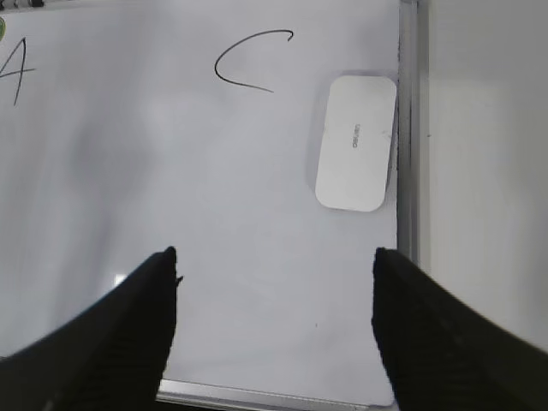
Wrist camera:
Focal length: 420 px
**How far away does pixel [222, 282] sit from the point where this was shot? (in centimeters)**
Approx. 41 centimeters

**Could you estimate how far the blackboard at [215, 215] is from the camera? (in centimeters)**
Approx. 43 centimeters

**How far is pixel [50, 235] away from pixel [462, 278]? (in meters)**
Approx. 0.42 meters

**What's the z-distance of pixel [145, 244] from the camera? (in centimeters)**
Approx. 44 centimeters

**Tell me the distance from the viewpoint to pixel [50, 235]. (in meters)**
Approx. 0.47 meters

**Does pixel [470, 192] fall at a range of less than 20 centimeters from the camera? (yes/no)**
No

